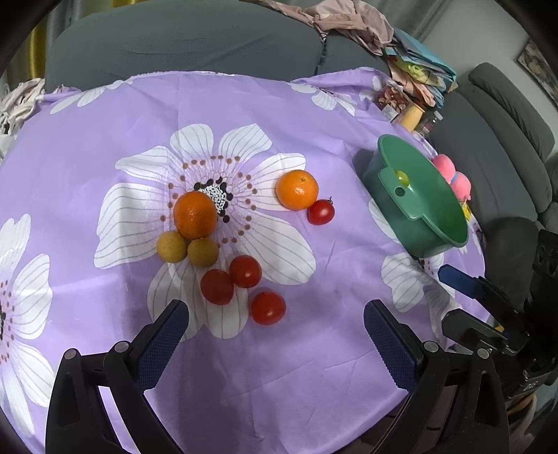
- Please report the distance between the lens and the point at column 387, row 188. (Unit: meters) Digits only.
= 0.213
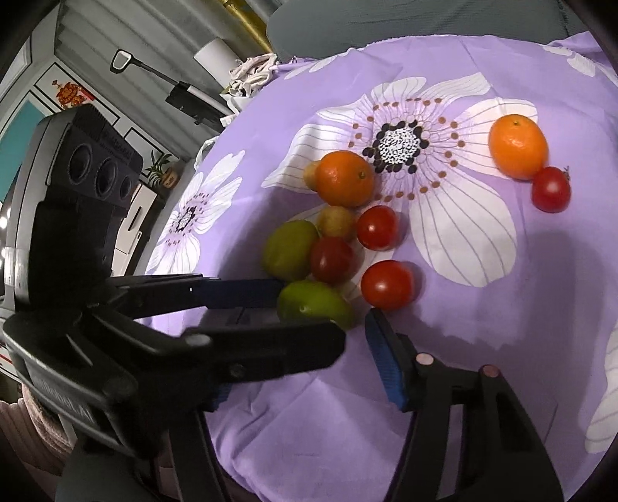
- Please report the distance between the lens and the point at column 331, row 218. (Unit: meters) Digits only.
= 0.153
